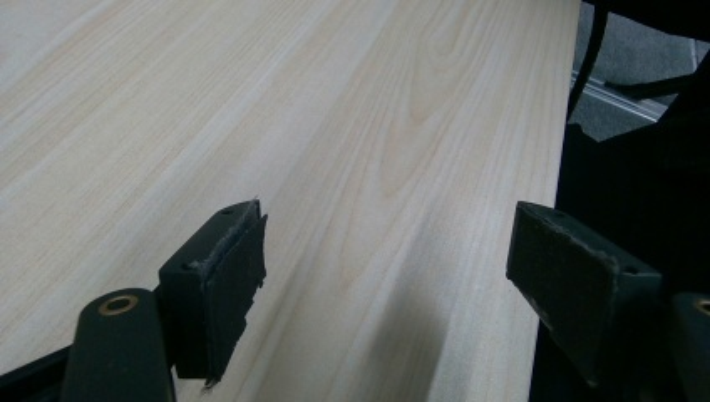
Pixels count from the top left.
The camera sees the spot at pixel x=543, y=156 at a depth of 0.169 m.
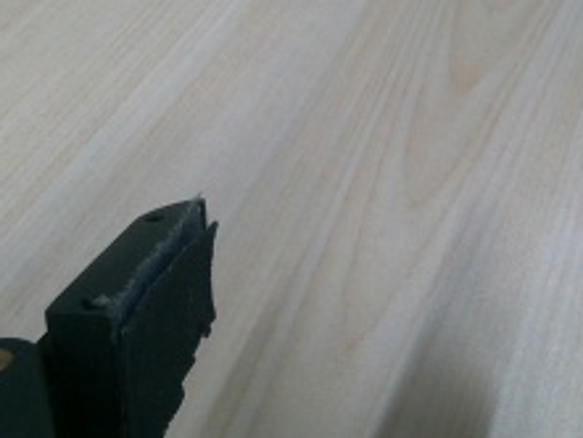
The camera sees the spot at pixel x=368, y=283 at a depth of 0.135 m.
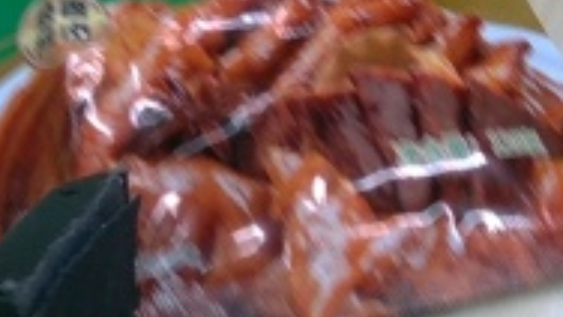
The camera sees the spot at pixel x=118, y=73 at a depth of 0.163 m.
